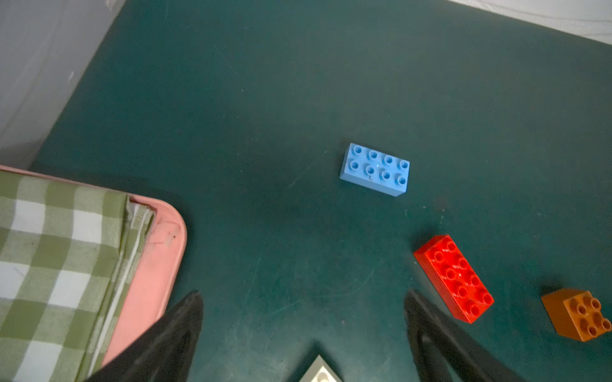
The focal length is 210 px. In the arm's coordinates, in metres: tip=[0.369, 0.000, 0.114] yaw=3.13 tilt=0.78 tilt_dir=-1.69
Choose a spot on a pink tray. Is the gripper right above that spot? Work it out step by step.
Pink tray: at (151, 284)
Spot straight below the gripper: (292, 283)
Error right in the image: about -0.117 m
Error up in the image: about 0.002 m
Image right, in the arm's axes = (cos(yaw), sin(yaw)) = (cos(3.13), sin(3.13)) = (-1.000, 0.012)
Image up, in the arm's axes = (-sin(yaw), cos(yaw)) = (-0.012, -1.000)
Move = error right * image right + error up * image up = -0.117 * (-1.000, 0.012) + 0.002 * (-0.012, -1.000) = (0.117, -0.003) m
Target = tip + move = (0.369, 0.000) + (0.117, -0.003) = (0.486, -0.003) m
Distance to move = sqrt(0.117^2 + (-0.003)^2) = 0.117 m
Lined up (within 0.02 m)? 0.117 >= 0.02, so no
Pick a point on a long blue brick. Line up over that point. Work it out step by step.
Long blue brick: at (373, 169)
Spot straight below the gripper: (292, 283)
Error right in the image: about 0.076 m
Error up in the image: about 0.097 m
Image right, in the arm's axes = (cos(yaw), sin(yaw)) = (cos(3.13), sin(3.13)) = (-1.000, 0.012)
Image up, in the arm's axes = (-sin(yaw), cos(yaw)) = (-0.012, -1.000)
Move = error right * image right + error up * image up = 0.076 * (-1.000, 0.012) + 0.097 * (-0.012, -1.000) = (-0.077, -0.096) m
Target = tip + move = (0.369, 0.000) + (-0.077, -0.096) = (0.292, -0.096) m
Distance to move = sqrt((-0.077)^2 + (-0.096)^2) = 0.123 m
Lined up before moving (within 0.02 m)? 0.123 >= 0.02, so no
